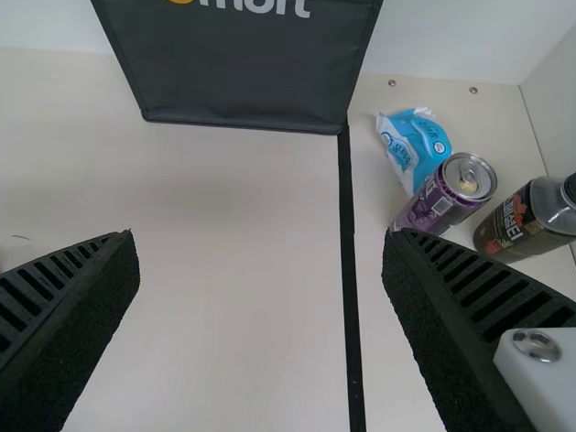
**Question:** Please report the distance between the lens and the point at (x=151, y=61).
**Answer:** roughly 0.426 m

**Question:** Does the gap between the lens and the point at (x=293, y=168) exceed 0.2 m? Write 1 for yes and 0 for no.
**Answer:** 1

**Question:** Distance, the point at (x=151, y=61) to the blue-white packet seen at (x=416, y=148)?
**Answer:** roughly 0.348 m

**Question:** Looking at this photo, would you say the blue-white packet seen at (x=416, y=148) is nearer to the camera than the dark bottle seen at (x=533, y=221)? Write 1 for yes and 0 for no.
**Answer:** 0

